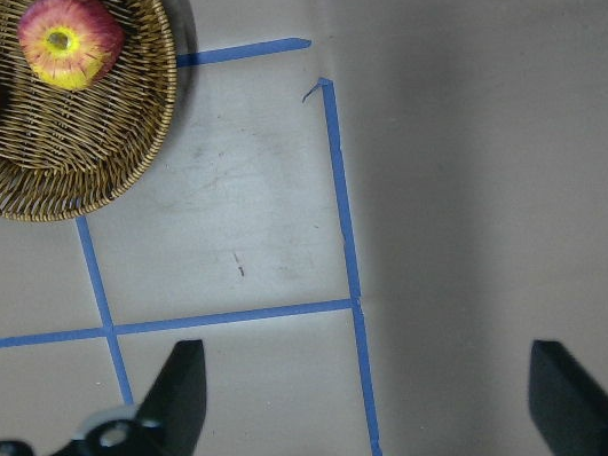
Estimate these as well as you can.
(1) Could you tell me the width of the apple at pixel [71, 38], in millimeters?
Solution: 68 millimeters
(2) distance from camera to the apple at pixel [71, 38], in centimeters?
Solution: 37.1 centimeters
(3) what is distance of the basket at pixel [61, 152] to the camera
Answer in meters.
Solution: 0.451 meters
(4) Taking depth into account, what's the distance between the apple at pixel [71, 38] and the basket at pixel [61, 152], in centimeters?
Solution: 11.9 centimeters
